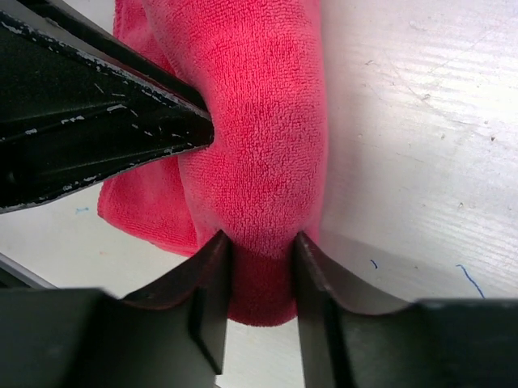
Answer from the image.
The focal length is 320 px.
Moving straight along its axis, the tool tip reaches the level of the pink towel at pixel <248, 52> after 1.4 inches.
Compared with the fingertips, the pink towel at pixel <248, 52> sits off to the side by 0.2 inches to the left.
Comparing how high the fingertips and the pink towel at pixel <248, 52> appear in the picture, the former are lower.
